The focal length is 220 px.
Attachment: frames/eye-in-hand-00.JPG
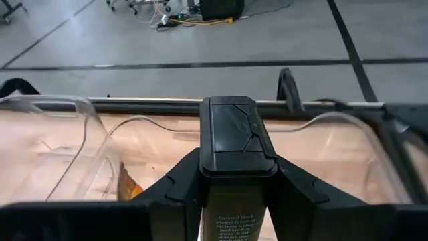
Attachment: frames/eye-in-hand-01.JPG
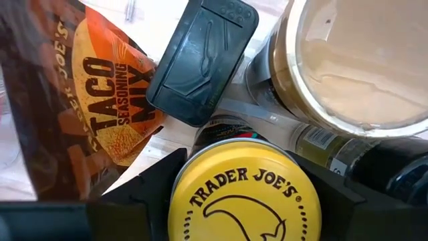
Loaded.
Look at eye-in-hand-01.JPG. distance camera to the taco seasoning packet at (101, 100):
99 mm
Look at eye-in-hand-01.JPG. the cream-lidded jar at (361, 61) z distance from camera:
63 mm
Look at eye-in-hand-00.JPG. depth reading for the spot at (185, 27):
2750 mm
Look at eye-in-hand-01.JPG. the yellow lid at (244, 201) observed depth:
63 mm
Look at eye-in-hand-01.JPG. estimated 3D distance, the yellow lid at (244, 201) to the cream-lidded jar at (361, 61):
54 mm
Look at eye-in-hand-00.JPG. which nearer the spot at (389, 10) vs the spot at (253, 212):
the spot at (253, 212)
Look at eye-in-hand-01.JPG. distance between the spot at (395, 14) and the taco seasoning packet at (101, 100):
112 mm
